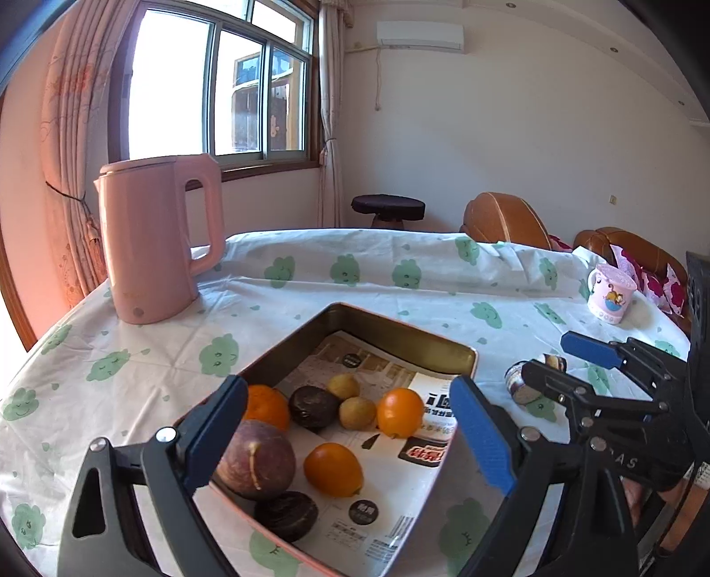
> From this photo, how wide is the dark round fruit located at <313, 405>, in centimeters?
Roughly 3.8 cm.
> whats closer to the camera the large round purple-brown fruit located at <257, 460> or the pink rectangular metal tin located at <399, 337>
the large round purple-brown fruit
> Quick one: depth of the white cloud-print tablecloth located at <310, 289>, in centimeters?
Estimated at 37.6 cm.
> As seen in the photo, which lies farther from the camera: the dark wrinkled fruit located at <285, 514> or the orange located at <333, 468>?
The orange is farther.
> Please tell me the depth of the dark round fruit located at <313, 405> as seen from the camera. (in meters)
The dark round fruit located at <313, 405> sits about 0.187 m away.
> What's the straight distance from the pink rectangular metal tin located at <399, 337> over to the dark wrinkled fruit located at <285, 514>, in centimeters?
The distance is about 18.4 cm.
